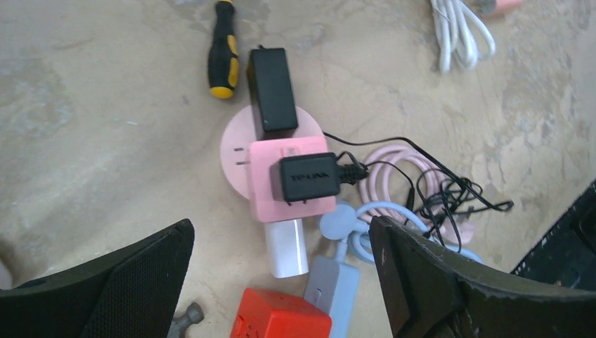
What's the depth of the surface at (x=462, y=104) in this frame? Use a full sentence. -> In camera coordinates, the surface at (x=462, y=104) has a depth of 36.8 centimetres.
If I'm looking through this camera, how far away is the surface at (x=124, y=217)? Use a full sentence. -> Measured from the camera, the surface at (x=124, y=217) is 27.1 centimetres away.
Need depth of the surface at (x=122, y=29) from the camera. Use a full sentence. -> The surface at (x=122, y=29) has a depth from the camera of 29.1 centimetres.
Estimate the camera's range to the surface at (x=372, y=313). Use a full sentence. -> The surface at (x=372, y=313) sits 31.1 centimetres from the camera.
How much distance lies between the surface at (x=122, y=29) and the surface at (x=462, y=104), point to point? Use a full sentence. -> The straight-line distance between the surface at (x=122, y=29) and the surface at (x=462, y=104) is 38.4 centimetres.
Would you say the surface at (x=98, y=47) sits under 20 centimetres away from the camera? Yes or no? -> no
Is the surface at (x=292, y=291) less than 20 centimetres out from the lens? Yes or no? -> no
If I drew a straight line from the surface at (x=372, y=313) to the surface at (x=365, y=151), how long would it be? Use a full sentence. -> The distance separating the surface at (x=372, y=313) and the surface at (x=365, y=151) is roughly 17.0 centimetres.
